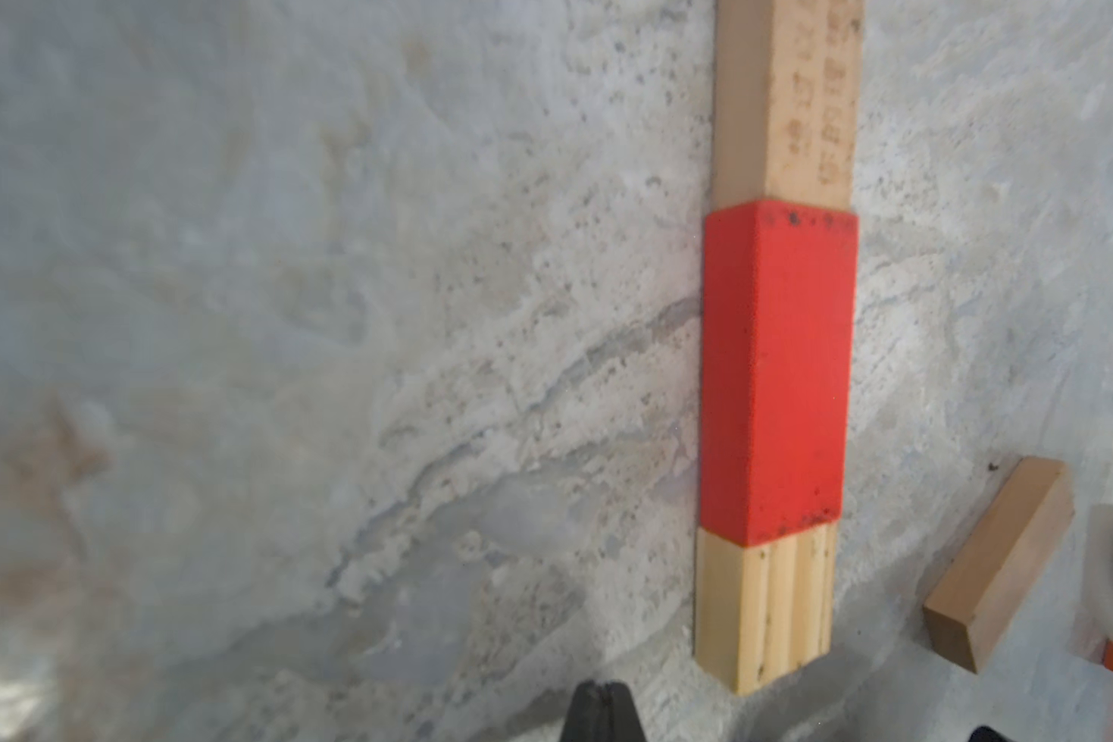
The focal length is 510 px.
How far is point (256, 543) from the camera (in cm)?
6.8
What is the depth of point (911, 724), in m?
0.17
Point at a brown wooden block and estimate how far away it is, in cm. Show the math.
Position in the image: (998, 571)
Endpoints: (941, 655), (1061, 461)
Size in pixels = √((1061 - 941)² + (655 - 461)²) = 228 px
Actual size ≈ 7.7 cm
Depth = focal length × actual size / size in pixels = 510 × 7.7 / 228 = 17.2 cm
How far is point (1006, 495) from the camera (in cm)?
17.7
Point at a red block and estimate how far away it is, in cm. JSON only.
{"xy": [775, 367], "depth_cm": 9.2}
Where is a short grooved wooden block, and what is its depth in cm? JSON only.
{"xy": [762, 612], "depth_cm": 10.0}
